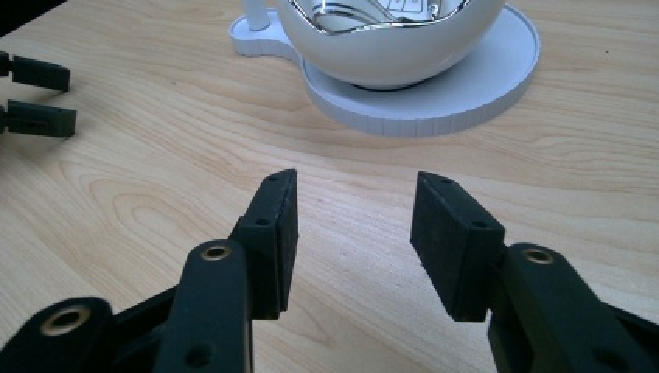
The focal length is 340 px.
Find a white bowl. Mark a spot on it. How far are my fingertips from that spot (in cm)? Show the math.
Where the fingertips would meet: at (355, 206), depth ≈ 11.2 cm
White bowl: at (381, 56), depth ≈ 17.4 cm
Ahead = object depth − fingertip depth = 17.4 − 11.2 = 6.2 cm
Right of the fingertips ≈ 1.8 cm
Down from the fingertips ≈ -7.3 cm
Distance = √(ahead² + right² + down²) = √(6.2² + 1.8² + (-7.3)²) = 9.7 cm
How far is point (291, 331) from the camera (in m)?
0.15
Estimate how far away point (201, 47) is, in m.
0.33
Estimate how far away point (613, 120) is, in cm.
19.4
